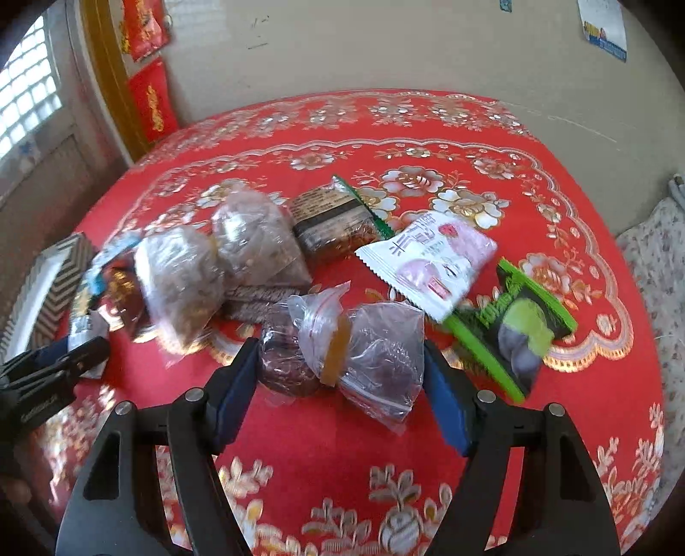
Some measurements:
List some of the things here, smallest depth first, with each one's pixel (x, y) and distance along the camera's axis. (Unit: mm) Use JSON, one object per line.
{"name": "green black snack packet", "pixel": [511, 336], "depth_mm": 102}
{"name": "white pink snack packet", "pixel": [435, 261], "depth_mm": 138}
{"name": "brown candy wrapper", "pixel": [123, 292], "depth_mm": 153}

